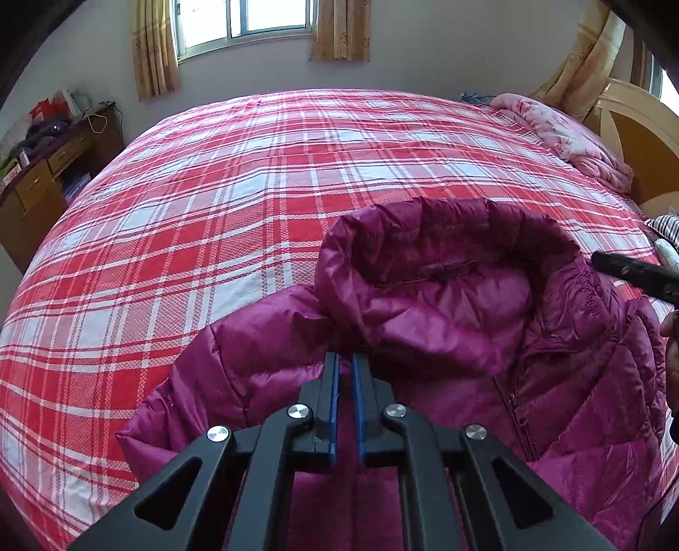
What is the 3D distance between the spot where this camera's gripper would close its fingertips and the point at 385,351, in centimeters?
2.3

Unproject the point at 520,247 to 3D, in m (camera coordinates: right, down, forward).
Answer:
(0.149, -0.037, 0.180)

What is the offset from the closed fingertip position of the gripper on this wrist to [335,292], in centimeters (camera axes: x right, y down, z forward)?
(-0.3, -3.5, 0.7)

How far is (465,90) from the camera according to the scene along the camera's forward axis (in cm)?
132.3

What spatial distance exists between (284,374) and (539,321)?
0.178 m

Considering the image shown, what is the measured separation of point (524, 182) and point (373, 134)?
288mm

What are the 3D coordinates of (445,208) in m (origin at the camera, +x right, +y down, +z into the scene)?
(0.071, -0.058, 0.164)

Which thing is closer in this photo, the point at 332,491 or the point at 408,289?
the point at 332,491

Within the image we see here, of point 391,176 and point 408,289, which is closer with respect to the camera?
point 408,289

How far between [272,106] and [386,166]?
50.3cm

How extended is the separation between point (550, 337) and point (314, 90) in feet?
3.365

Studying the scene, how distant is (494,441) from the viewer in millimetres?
57

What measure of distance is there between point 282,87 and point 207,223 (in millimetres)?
1665

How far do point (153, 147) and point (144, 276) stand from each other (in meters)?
0.503

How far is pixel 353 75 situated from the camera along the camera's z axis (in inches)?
50.21

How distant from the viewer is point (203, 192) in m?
0.286

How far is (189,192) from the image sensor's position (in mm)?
289

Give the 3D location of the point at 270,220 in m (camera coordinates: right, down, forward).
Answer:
(-0.070, -0.070, 0.241)

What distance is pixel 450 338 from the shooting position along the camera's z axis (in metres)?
0.136

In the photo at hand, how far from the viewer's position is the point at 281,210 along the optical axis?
0.250 metres

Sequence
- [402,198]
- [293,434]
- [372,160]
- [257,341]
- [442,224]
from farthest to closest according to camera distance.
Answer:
[372,160]
[402,198]
[442,224]
[257,341]
[293,434]

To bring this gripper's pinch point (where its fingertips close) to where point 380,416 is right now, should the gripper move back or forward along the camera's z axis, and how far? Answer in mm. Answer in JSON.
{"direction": "back", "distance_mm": 55}

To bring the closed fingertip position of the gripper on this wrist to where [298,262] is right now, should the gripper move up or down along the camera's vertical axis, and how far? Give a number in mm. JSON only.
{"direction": "up", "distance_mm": 58}

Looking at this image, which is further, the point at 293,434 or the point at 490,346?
the point at 490,346

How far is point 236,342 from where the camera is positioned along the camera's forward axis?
130 millimetres

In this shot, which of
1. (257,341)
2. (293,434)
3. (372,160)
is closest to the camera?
(293,434)

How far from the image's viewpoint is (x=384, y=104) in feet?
2.005
